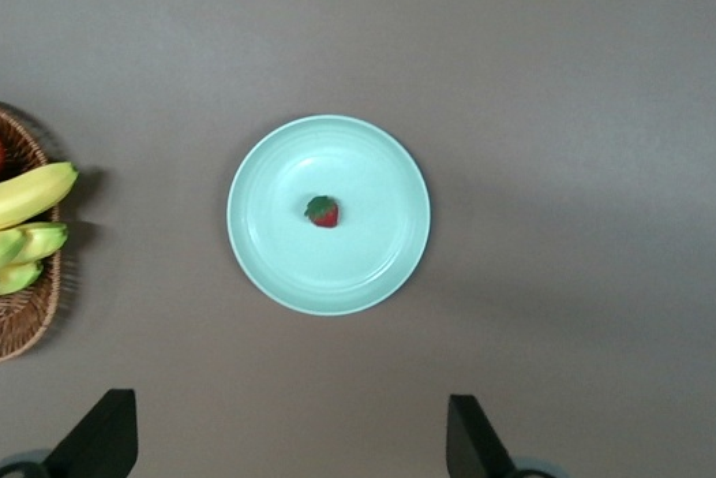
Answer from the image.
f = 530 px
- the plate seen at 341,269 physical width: 20 cm.
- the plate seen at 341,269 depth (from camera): 54 cm.
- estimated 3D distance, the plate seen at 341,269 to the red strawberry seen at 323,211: 7 cm.
